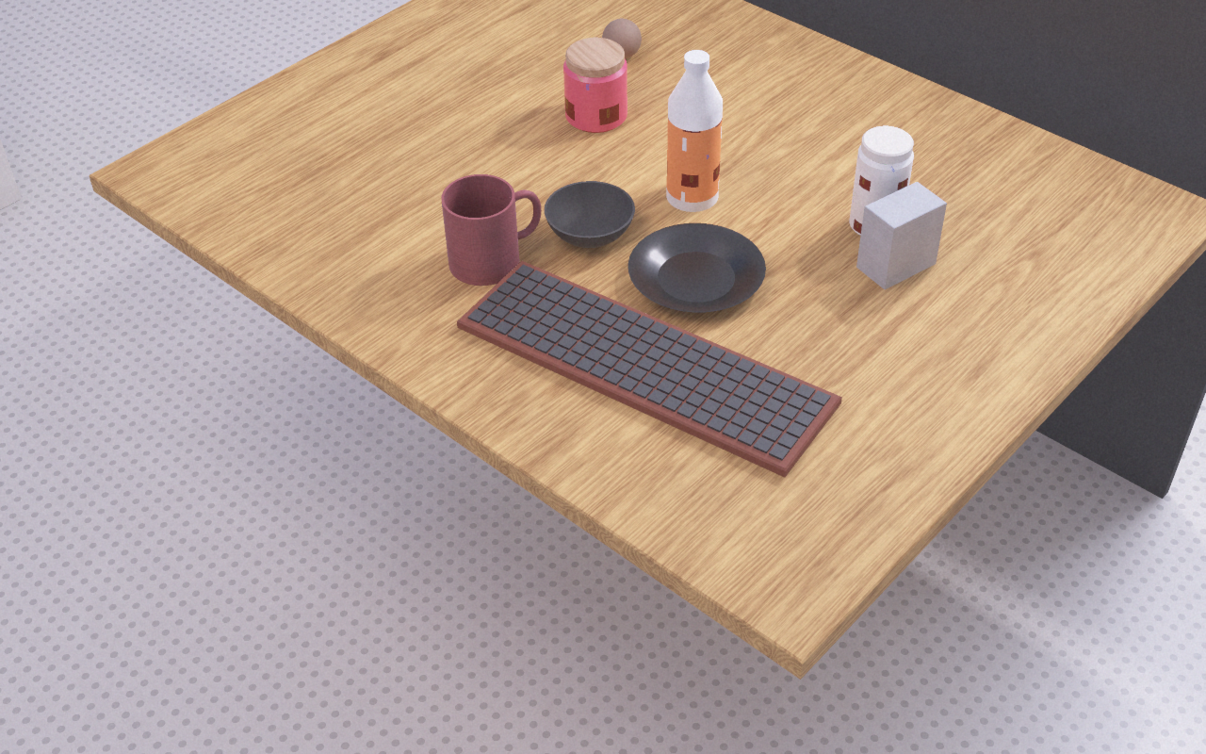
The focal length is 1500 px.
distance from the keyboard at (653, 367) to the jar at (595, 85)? around 47 centimetres
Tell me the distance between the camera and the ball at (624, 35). around 212 centimetres
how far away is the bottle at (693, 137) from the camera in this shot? around 183 centimetres
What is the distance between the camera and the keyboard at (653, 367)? around 169 centimetres
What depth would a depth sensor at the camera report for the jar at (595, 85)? around 197 centimetres
